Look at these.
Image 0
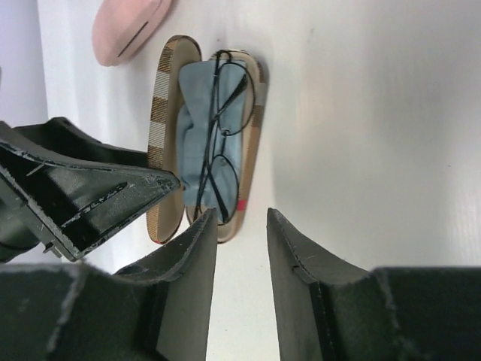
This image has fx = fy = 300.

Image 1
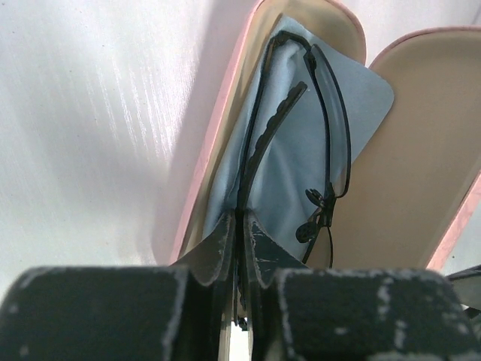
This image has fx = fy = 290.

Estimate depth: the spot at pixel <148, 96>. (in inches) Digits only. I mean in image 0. 13.5
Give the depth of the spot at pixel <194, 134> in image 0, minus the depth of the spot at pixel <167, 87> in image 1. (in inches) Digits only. 3.8
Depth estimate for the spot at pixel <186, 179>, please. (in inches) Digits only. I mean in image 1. 5.7
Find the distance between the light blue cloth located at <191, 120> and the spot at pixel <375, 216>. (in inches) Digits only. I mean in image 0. 5.6
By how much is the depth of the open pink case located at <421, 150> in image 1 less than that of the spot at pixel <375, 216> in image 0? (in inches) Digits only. 1.0
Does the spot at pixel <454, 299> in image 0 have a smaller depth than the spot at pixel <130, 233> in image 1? Yes.
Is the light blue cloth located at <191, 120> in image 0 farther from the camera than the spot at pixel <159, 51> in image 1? Yes.
